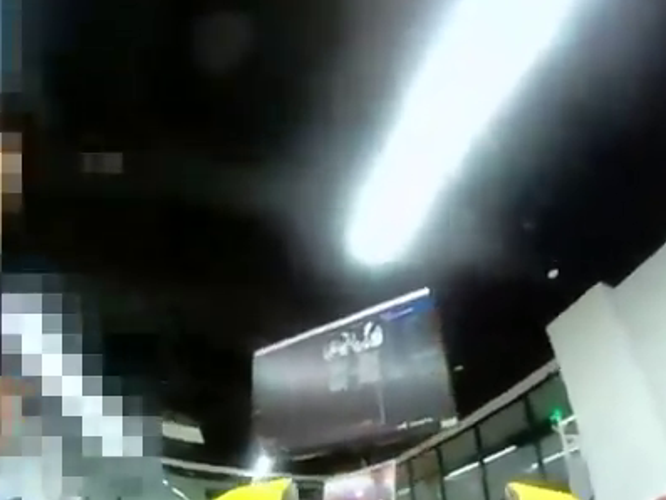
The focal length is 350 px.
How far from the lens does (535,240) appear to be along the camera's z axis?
219.7 cm

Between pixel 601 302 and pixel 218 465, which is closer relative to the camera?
pixel 601 302

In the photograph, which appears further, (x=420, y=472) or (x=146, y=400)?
(x=420, y=472)

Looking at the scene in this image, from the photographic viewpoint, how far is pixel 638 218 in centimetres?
188.8

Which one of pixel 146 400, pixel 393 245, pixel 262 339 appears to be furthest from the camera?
pixel 146 400

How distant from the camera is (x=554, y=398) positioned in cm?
295.8

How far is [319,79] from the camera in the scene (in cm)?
171.3

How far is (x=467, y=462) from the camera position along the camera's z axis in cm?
383.2

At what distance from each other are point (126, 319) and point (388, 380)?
9.989 ft

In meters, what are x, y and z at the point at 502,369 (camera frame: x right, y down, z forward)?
(1.762, 1.228, 3.249)

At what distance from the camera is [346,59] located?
1.629 metres

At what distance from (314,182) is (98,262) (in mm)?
1937

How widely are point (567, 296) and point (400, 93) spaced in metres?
2.131

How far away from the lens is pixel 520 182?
1.941 metres

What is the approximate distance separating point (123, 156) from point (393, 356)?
213.5 centimetres

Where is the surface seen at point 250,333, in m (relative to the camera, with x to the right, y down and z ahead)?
(-0.729, 0.693, 2.981)

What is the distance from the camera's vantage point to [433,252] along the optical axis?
2.375m

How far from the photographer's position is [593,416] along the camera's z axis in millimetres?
1914

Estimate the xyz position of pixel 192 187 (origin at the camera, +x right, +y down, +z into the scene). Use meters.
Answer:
(-0.910, -0.430, 2.143)

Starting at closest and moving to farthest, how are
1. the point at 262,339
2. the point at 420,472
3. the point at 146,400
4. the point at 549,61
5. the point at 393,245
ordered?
the point at 549,61, the point at 393,245, the point at 262,339, the point at 146,400, the point at 420,472

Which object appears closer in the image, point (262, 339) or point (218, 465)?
point (262, 339)

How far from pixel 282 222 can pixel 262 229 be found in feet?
0.491

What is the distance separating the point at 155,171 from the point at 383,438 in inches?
82.39
